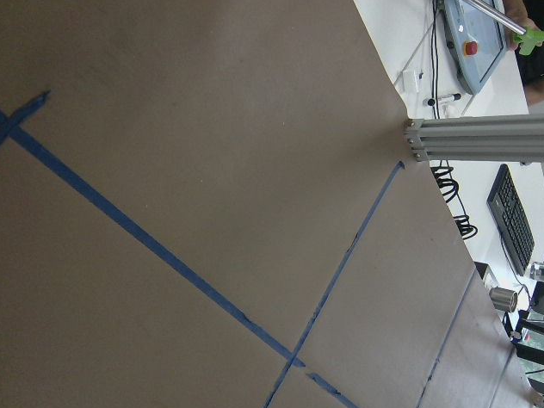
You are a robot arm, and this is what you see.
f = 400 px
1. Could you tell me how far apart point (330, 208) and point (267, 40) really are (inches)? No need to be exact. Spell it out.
Nine inches.
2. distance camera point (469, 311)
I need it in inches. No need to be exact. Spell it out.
Thirty-five inches.
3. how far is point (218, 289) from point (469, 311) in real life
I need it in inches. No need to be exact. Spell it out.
Twenty-seven inches.
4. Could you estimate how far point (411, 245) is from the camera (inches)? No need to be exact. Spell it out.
Twenty-seven inches.
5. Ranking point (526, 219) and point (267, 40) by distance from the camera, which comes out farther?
Point (526, 219).
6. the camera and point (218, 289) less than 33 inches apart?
Yes.
